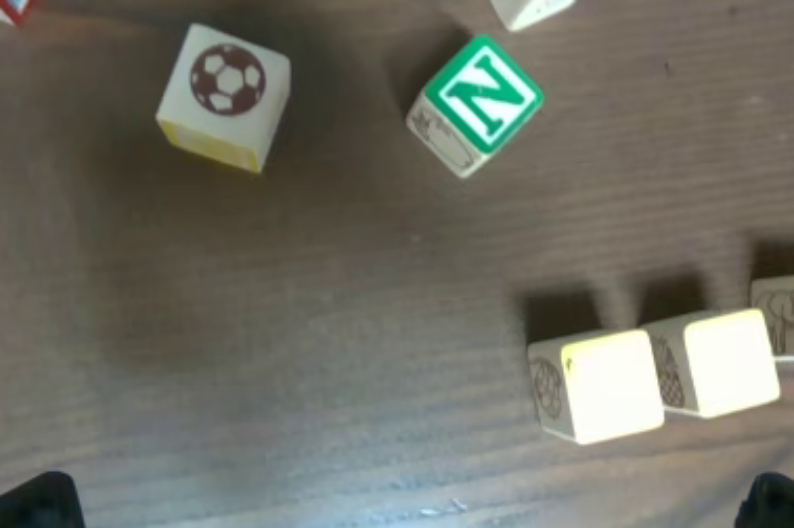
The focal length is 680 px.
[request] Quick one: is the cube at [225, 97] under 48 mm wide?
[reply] Yes.
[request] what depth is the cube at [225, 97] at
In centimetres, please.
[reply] The cube at [225, 97] sits about 19.4 cm away.
